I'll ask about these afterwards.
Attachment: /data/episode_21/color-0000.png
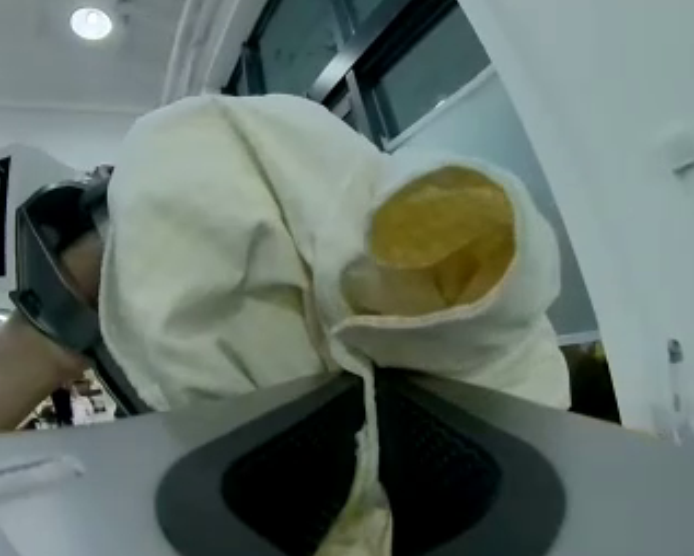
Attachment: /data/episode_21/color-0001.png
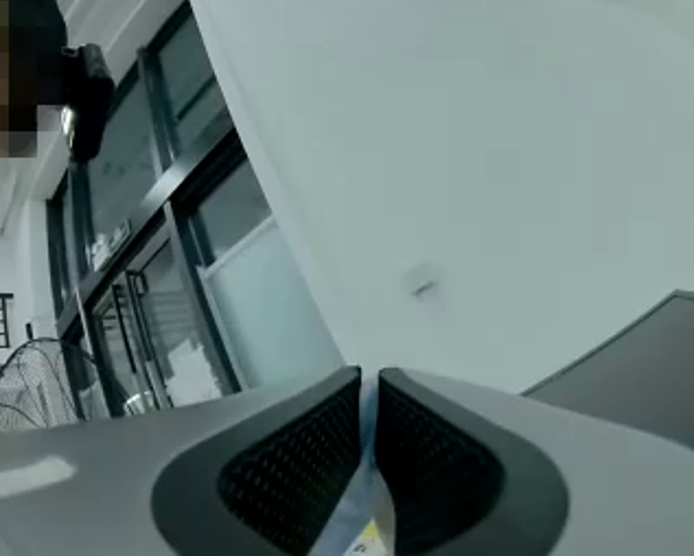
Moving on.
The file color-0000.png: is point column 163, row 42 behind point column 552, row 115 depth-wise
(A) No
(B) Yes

B

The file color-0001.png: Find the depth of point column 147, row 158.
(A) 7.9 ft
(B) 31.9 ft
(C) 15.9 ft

A

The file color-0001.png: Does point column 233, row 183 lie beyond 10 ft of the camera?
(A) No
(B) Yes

A

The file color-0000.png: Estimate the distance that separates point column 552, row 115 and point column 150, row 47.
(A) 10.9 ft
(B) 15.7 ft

B

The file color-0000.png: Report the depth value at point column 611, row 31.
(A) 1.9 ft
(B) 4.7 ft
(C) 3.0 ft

A

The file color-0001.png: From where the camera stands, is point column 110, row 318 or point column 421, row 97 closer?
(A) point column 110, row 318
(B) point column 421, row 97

B

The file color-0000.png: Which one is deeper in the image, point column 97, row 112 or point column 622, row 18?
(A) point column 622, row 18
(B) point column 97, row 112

B

